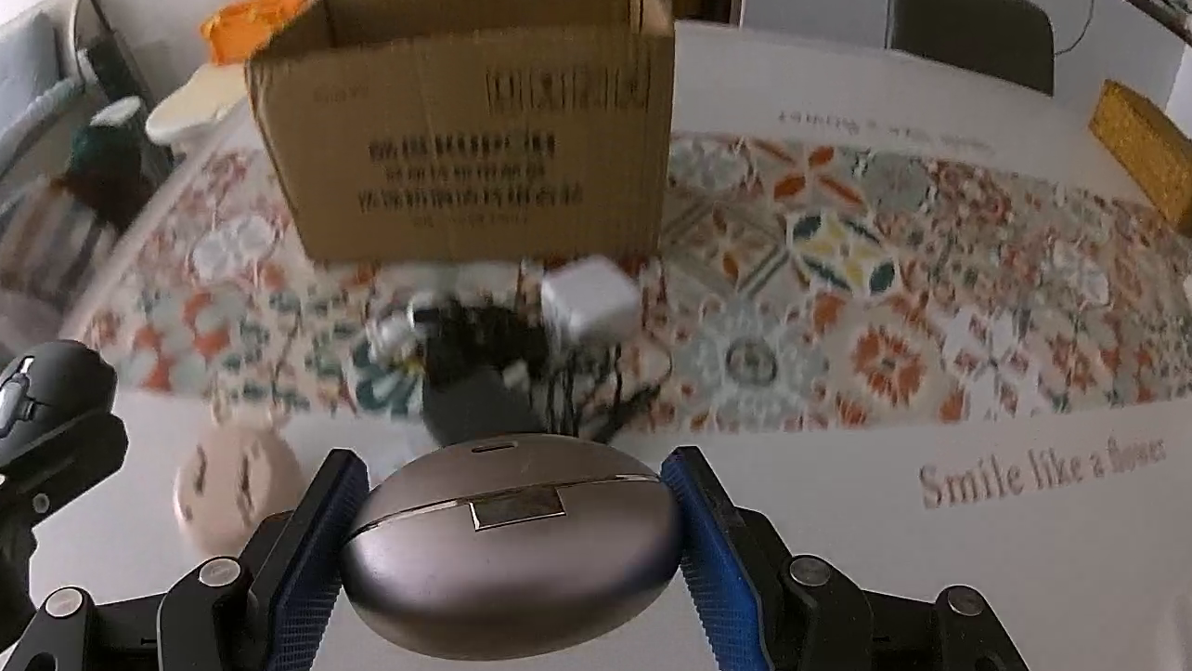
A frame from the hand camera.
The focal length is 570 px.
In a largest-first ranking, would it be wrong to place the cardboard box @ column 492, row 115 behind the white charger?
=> yes
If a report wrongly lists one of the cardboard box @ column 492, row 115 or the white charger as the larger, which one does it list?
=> the white charger
